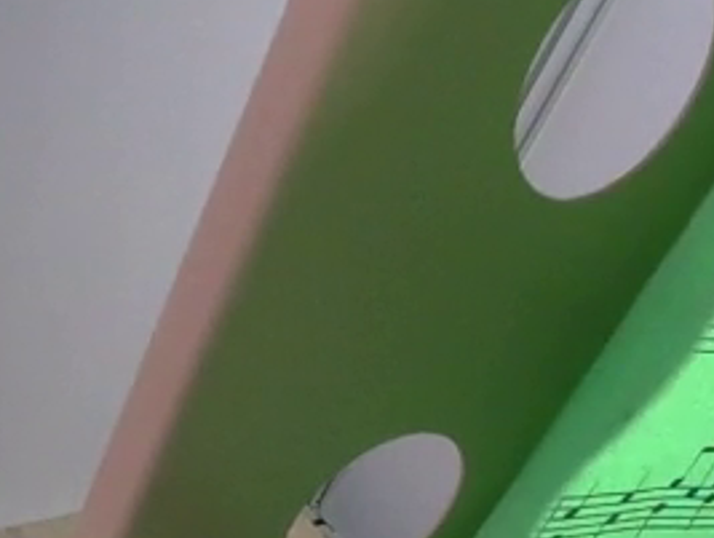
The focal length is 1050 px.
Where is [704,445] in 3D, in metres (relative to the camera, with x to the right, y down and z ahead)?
(0.047, 0.024, 0.140)

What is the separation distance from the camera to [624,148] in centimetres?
85.0

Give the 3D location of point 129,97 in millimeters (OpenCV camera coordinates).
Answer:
(-133, -99, 626)

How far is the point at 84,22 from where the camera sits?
576 millimetres

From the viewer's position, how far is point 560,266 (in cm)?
10.5

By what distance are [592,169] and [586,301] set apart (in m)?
0.780

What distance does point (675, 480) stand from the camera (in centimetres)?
14.1

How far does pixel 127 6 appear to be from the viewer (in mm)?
589

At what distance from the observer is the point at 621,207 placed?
105mm

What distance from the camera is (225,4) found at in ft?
2.084

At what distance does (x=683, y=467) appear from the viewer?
0.459 ft

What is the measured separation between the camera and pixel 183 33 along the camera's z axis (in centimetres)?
62.6

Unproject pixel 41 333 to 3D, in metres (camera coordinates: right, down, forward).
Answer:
(-0.208, 0.043, 0.686)
